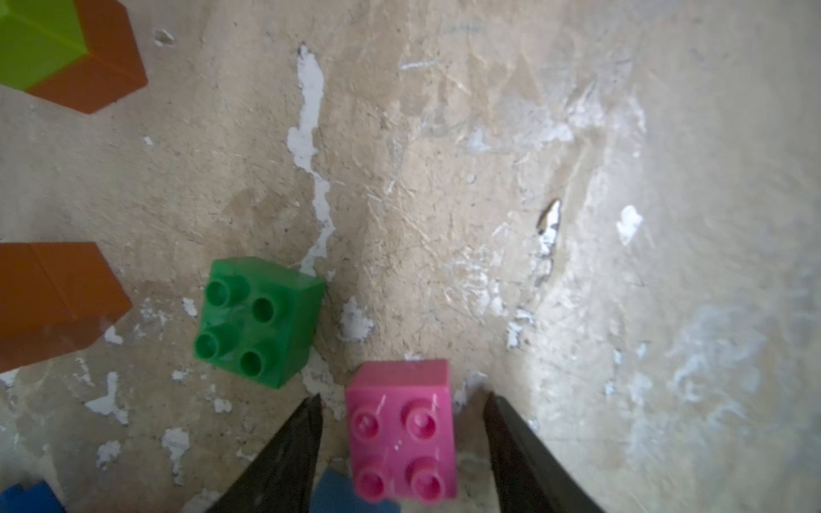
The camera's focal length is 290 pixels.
If an outpainting tool extended the scene outward past the green brick at x=258, y=319, away from the pink lego brick at x=402, y=428, which border would grow, left or right?
left
If a tool sweeps the green brick at x=258, y=319 leftward in the camera image, does the green brick at x=258, y=319 get closer to the pink lego brick at x=402, y=428?
no
